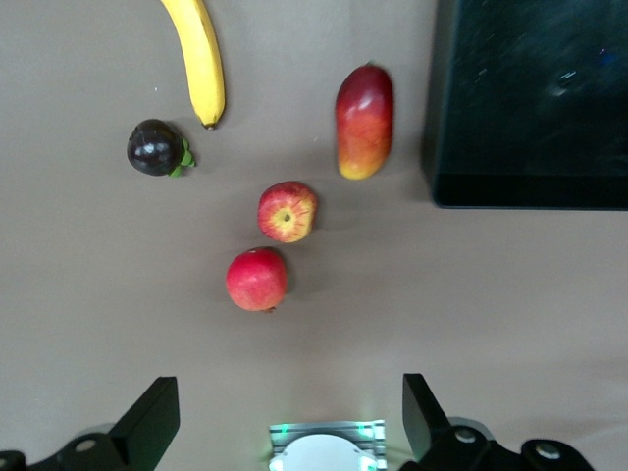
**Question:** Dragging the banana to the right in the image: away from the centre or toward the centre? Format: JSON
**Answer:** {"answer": "toward the centre"}

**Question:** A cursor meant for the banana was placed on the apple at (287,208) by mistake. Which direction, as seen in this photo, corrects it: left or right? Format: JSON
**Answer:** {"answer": "left"}

